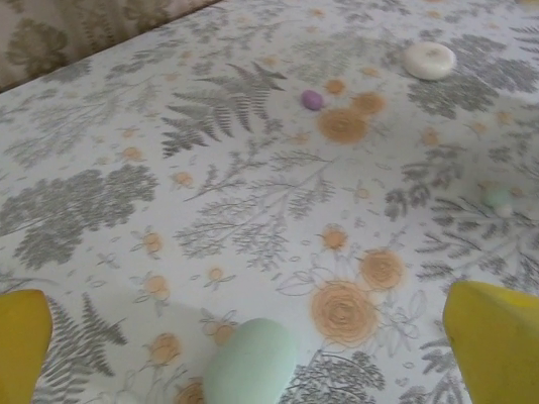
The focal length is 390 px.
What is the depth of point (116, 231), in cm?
30.5
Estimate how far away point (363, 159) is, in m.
0.34
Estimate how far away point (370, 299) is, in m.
0.26
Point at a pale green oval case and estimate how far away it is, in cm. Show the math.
Position in the image: (251, 364)
Endpoints: (210, 361), (296, 361)
Size in the image = 296 - 210 = 86 px
Physical size ~ 4.8 cm
Distance from the camera = focal length * physical size / size in the image = 390 * 4.8 / 86 = 21.8 cm
